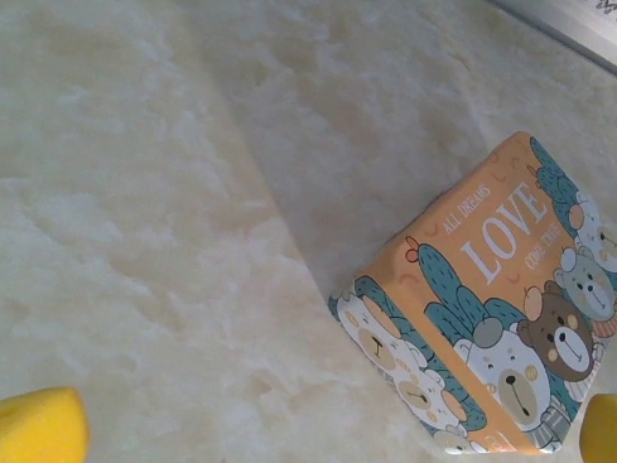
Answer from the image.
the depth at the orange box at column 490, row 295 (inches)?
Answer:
About 10.1in.
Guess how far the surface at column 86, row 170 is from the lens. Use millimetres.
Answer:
272mm, roughly.
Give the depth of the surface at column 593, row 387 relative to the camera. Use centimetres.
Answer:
The surface at column 593, row 387 sits about 36.5cm away.
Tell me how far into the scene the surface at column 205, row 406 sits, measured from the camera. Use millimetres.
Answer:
It's about 247mm away.
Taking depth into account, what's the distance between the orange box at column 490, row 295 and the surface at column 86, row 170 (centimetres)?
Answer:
22.5cm
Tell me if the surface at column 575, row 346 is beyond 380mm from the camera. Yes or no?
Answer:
No
